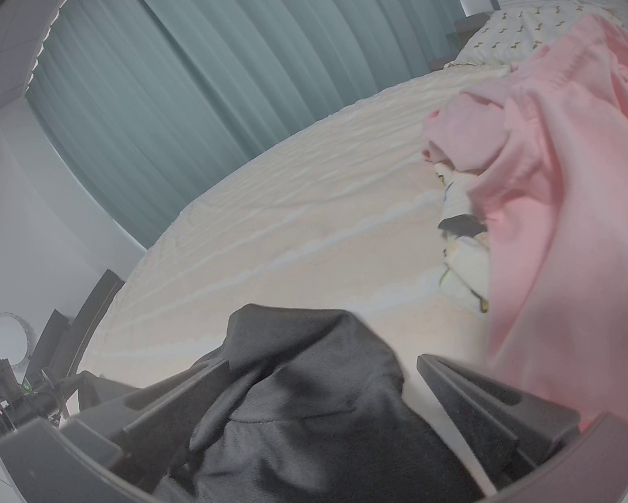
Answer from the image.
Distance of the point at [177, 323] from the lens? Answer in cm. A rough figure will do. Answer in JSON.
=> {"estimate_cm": 23}
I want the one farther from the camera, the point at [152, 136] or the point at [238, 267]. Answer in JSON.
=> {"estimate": "point at [152, 136]"}
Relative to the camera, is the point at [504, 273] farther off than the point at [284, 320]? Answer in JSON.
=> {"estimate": false}
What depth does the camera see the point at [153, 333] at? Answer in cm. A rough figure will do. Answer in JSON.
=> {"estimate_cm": 25}
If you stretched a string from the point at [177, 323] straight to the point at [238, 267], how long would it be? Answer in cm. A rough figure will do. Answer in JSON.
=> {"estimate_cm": 11}
